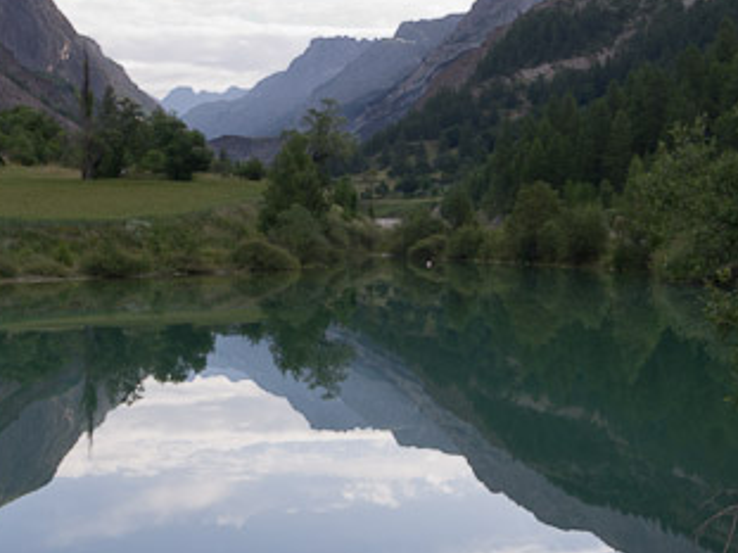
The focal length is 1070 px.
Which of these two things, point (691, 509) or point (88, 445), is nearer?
point (691, 509)

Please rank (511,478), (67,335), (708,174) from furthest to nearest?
(67,335), (511,478), (708,174)

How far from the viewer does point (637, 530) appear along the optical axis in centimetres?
1634

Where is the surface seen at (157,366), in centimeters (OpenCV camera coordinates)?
(-677, 291, 3427)

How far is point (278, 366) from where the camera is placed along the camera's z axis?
34118 millimetres

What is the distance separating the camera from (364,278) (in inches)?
3145

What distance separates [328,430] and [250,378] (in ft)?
24.5

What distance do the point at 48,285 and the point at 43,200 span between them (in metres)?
19.5

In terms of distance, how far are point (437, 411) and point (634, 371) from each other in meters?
9.71

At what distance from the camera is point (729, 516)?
1674 cm

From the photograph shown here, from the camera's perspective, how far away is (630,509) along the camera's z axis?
58.4 feet

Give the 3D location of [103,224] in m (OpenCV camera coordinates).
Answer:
(-18.20, -3.53, 73.68)

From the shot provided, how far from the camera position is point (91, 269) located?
6767 cm

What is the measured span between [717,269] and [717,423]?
1347 cm

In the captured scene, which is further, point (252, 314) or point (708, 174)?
point (252, 314)

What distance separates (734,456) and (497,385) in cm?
1096

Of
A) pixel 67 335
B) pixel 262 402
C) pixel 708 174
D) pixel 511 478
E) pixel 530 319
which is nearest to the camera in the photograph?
pixel 708 174

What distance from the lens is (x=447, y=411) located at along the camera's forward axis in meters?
27.9

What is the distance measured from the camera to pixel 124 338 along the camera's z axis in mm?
40589

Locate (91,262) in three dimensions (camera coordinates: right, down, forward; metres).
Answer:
(-17.44, -0.85, 67.49)

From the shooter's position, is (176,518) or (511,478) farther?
(511,478)

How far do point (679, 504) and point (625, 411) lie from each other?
1000cm

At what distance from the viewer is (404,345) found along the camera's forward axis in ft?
136
